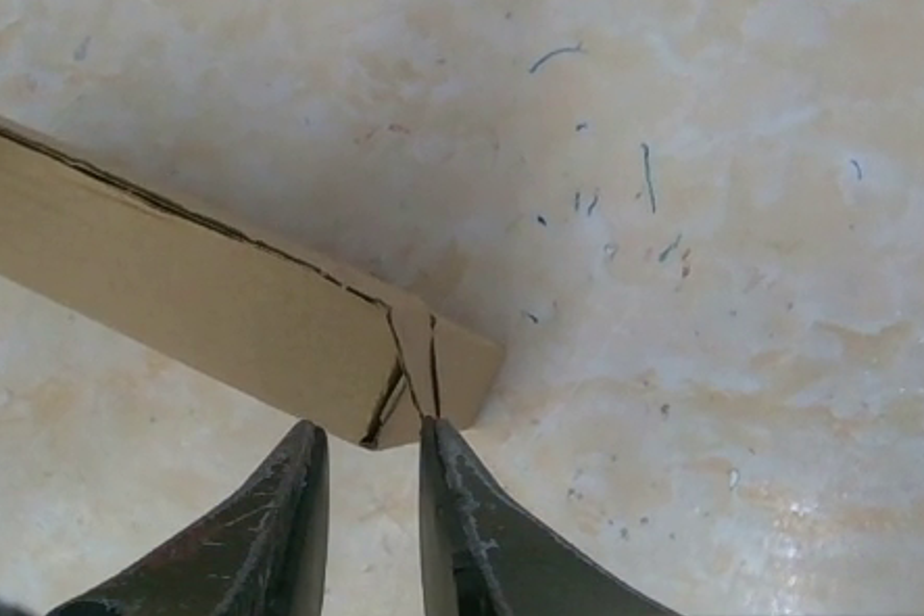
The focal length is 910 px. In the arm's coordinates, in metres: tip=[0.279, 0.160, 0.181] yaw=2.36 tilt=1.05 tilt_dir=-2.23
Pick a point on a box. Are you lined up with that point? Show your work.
Box: at (257, 312)
Going straight down, the gripper lands at: (415, 442)
Offset right in the image ≈ -0.032 m
Offset up in the image ≈ 0.027 m
Image right, in the arm's axes = (cos(yaw), sin(yaw)) = (cos(2.36), sin(2.36)) = (-0.710, 0.704)
Image up, in the arm's axes = (-sin(yaw), cos(yaw)) = (-0.704, -0.710)
Move = offset right * image right + offset up * image up = -0.032 * (-0.710, 0.704) + 0.027 * (-0.704, -0.710) = (0.004, -0.042) m
Target = tip + move = (0.279, 0.160) + (0.004, -0.042) = (0.283, 0.118) m
Distance to move = sqrt(0.004^2 + (-0.042)^2) = 0.042 m
Lined up (within 0.02 m)? 0.042 >= 0.02, so no
